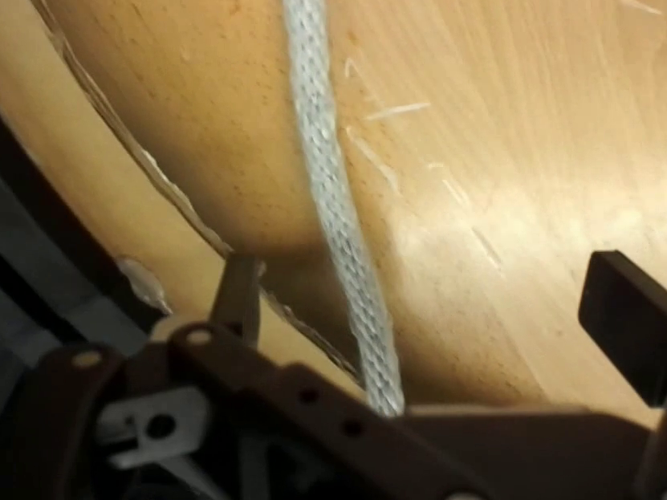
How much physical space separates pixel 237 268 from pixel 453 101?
6.43 inches

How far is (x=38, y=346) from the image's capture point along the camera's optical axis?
243 mm

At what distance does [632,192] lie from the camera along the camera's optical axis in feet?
0.917

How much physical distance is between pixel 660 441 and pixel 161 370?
0.082 meters

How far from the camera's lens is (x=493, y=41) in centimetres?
25.4

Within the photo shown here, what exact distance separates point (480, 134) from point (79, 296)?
0.189 m

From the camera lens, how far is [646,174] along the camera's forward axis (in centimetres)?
27.5

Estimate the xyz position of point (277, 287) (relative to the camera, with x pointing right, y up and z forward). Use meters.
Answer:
(-0.031, -0.021, 0.321)

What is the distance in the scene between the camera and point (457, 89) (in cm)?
26.5

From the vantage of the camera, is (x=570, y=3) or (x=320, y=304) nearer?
(x=570, y=3)

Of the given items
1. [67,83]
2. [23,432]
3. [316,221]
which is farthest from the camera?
[316,221]

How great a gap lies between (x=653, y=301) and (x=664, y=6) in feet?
0.550

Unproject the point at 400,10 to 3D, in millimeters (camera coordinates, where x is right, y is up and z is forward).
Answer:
(28, 102, 251)

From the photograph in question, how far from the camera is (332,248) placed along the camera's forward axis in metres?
0.299

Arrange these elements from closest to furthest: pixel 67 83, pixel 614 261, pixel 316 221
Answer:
1. pixel 614 261
2. pixel 67 83
3. pixel 316 221

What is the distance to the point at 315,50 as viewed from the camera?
0.255 meters

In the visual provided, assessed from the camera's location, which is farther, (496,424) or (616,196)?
(616,196)

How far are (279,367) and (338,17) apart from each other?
0.651ft

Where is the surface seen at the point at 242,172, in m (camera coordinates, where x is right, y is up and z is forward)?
(-0.045, 0.039, 0.293)

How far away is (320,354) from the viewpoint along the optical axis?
32.9cm

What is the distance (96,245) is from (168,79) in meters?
0.086

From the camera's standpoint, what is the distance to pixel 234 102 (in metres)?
0.276

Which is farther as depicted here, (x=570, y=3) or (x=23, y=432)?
(x=570, y=3)
